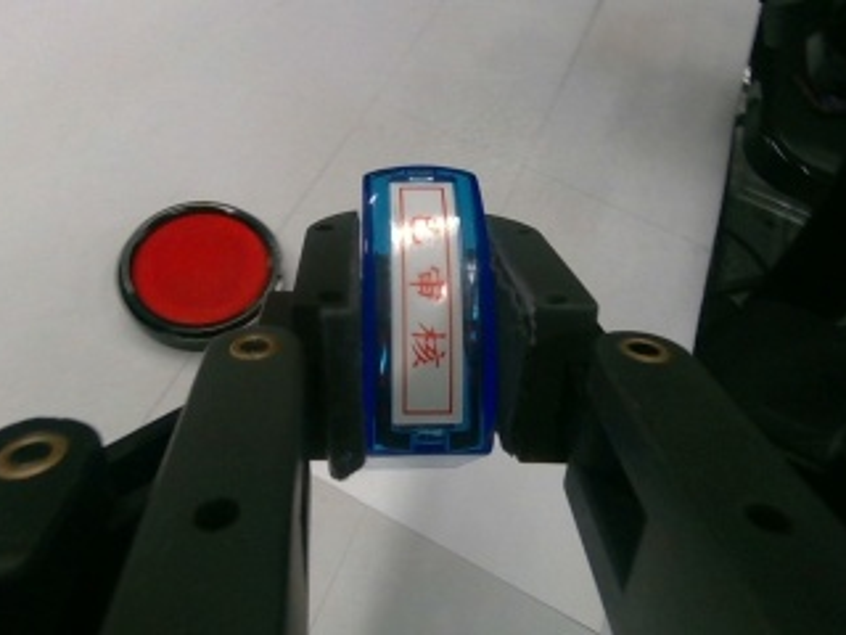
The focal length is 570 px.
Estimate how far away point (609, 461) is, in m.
0.078
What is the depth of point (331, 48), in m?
0.338
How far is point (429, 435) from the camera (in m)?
0.099
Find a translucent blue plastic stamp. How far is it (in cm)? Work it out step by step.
Position in the image: (429, 379)
Endpoints: (429, 168), (429, 453)
Span in the image = 453 - 168 = 285 px
True span ≈ 5.3 cm
Depth = focal length * true span / span in the image = 570 * 5.3 / 285 = 10.6 cm
